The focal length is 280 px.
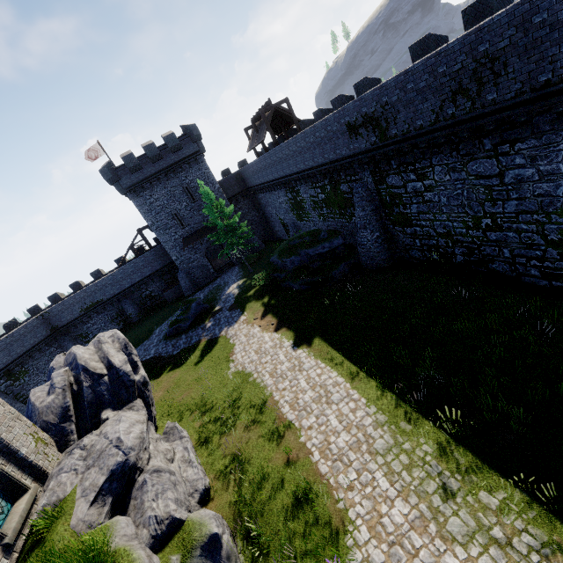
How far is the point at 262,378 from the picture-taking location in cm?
1534

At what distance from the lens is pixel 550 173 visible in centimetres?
984

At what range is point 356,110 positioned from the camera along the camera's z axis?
14.9 m

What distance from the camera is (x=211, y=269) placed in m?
37.4

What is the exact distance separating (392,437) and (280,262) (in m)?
16.9

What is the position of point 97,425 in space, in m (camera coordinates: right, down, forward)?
(-7.70, 6.01, 11.77)

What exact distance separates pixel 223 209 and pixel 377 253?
16487mm

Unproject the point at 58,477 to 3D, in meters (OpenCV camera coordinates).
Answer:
(-7.06, 6.20, 8.91)

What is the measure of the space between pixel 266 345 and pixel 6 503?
12.3m

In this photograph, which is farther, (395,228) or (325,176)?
(325,176)

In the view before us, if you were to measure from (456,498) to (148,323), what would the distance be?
3347cm

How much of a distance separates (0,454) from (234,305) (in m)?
18.0

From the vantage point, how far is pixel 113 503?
8.51 metres

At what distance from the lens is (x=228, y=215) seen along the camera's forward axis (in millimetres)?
28453

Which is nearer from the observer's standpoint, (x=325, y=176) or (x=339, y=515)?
(x=339, y=515)

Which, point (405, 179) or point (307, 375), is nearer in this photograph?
point (307, 375)

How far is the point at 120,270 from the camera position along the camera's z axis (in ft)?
119

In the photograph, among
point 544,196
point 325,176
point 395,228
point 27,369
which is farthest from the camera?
point 27,369

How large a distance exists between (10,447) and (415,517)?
12.1m

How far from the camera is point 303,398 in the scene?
1283 centimetres

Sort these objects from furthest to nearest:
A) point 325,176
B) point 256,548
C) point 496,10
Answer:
point 325,176 > point 496,10 > point 256,548

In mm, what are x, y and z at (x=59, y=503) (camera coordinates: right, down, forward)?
(-6331, 6331, 8023)

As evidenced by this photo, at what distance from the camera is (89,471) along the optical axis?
905 cm
